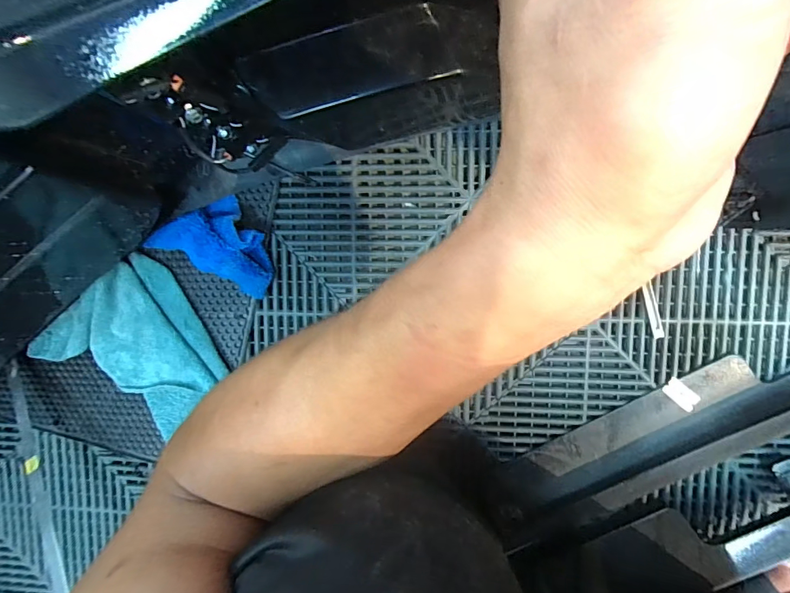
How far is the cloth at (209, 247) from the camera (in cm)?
50.8
